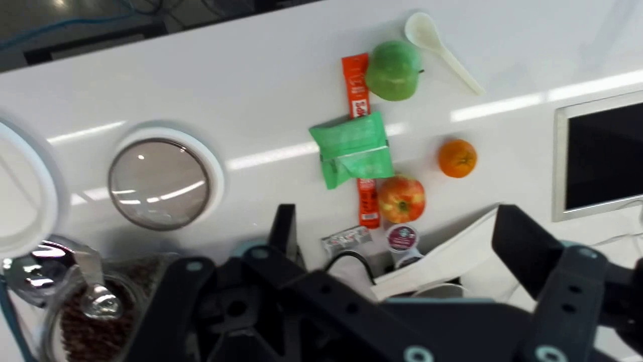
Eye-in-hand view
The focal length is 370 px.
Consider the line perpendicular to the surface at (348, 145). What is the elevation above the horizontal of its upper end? Approximately 77°.
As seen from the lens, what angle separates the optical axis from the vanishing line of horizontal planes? Approximately 68°.
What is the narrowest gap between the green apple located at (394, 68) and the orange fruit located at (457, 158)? Approximately 10.7 centimetres.
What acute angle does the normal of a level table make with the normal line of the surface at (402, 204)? Approximately 6°.
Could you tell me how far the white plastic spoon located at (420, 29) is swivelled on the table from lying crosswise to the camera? Approximately 40°.
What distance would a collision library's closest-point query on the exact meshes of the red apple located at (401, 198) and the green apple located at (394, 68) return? Approximately 11.0 centimetres.
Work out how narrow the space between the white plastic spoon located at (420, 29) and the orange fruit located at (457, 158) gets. Approximately 6.7 centimetres.
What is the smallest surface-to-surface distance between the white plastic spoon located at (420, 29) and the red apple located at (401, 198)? Approximately 13.5 centimetres.
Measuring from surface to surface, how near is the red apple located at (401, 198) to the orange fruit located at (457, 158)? Approximately 3.9 centimetres.
